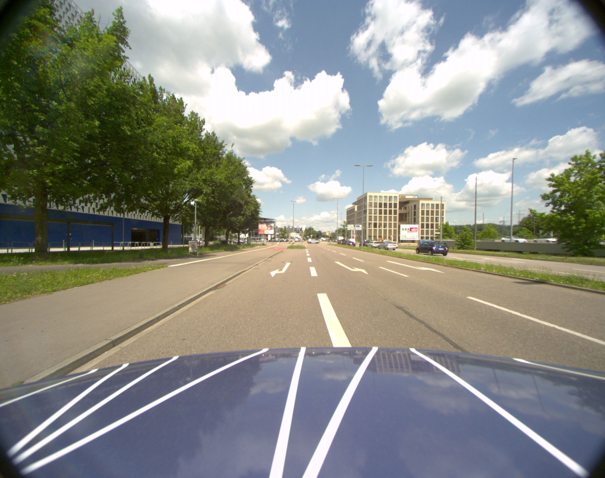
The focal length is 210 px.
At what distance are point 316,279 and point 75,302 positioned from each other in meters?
7.12

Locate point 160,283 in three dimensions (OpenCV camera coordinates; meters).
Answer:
(-5.01, 1.48, 7.46)

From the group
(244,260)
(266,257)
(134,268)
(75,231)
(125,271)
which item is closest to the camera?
(125,271)

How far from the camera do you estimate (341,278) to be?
343 inches

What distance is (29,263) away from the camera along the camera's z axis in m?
10.8

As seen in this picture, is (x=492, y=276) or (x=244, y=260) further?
(x=244, y=260)

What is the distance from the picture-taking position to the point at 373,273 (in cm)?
1004

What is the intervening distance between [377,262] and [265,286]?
9.27 meters

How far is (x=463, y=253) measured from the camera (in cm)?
2787

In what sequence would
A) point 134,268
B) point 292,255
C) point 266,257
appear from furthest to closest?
1. point 292,255
2. point 266,257
3. point 134,268

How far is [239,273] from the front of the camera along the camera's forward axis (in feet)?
33.2

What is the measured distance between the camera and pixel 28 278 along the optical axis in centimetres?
670

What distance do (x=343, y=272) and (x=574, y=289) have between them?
24.0 feet

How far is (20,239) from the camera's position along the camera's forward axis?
2000 cm

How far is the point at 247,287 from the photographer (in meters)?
7.71

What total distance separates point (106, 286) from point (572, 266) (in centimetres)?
2646

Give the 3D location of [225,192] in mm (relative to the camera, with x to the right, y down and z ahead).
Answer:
(-8532, -5321, 23291)

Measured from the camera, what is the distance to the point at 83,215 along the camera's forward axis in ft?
85.5

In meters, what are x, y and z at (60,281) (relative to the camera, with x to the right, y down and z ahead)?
(-7.56, 1.24, 6.61)

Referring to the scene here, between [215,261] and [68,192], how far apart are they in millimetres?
7925

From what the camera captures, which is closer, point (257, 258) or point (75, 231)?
point (257, 258)

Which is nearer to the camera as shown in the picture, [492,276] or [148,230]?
[492,276]

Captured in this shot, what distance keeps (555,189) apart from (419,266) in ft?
71.2
